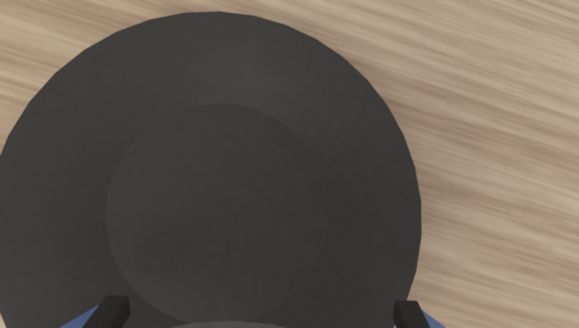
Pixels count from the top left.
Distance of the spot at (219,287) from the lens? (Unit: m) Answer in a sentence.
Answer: The z-distance from the camera to the spot at (219,287) is 0.154 m.
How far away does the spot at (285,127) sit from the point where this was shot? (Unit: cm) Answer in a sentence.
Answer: In camera coordinates, the spot at (285,127) has a depth of 16.9 cm.
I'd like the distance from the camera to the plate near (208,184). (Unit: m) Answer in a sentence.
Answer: Relative to the camera, the plate near (208,184) sits at a depth of 0.160 m.
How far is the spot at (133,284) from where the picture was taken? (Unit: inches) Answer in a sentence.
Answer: The camera is separated from the spot at (133,284) by 5.9 in.
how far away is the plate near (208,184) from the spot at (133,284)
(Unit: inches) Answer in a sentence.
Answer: The direct distance between the spot at (133,284) and the plate near (208,184) works out to 1.9 in.
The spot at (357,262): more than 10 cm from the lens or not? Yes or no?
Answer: Yes
